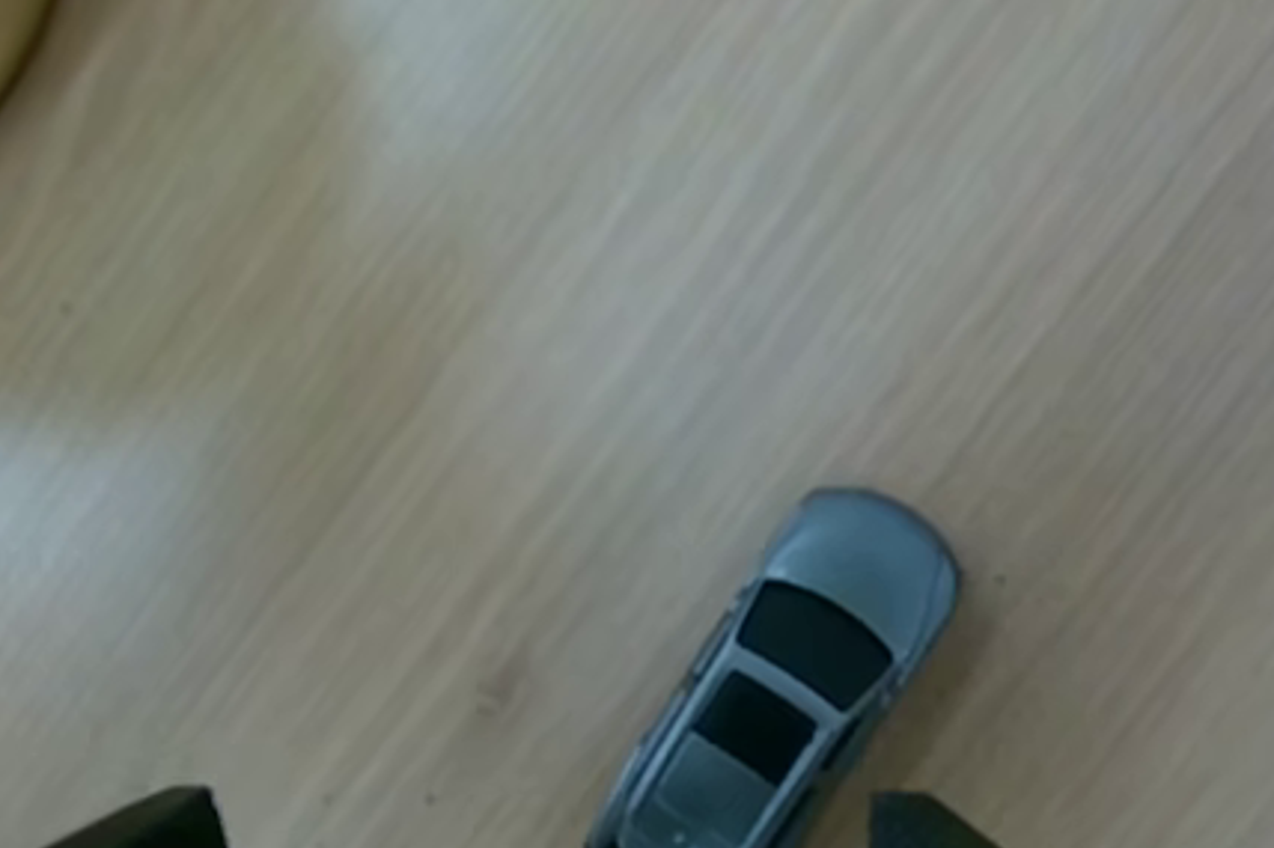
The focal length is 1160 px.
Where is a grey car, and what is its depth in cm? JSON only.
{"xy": [775, 712], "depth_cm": 15.1}
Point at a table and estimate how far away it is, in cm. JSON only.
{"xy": [1266, 248], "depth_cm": 16.8}
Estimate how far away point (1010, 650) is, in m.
0.166
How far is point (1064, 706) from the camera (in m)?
0.163
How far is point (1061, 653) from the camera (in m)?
0.165
